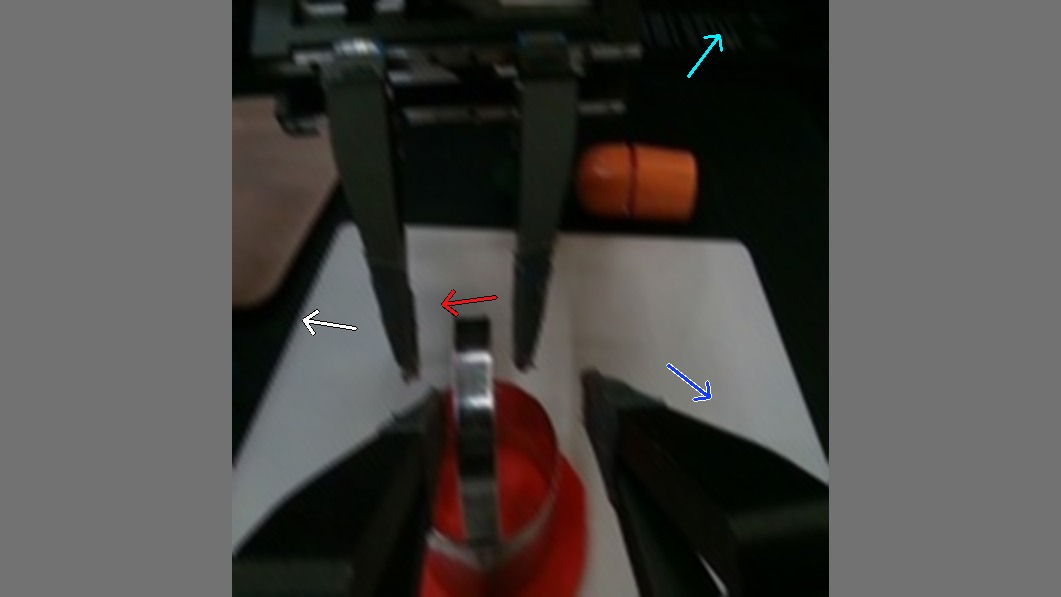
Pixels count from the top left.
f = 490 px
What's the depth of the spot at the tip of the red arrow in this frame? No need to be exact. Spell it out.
twenty-six centimetres

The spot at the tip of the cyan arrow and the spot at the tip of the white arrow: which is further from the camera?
the spot at the tip of the cyan arrow

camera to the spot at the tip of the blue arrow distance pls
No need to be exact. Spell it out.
twenty-three centimetres

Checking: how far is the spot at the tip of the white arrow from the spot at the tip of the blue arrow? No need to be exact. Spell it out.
twenty-one centimetres

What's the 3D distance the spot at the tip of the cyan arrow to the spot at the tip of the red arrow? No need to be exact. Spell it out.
forty-one centimetres

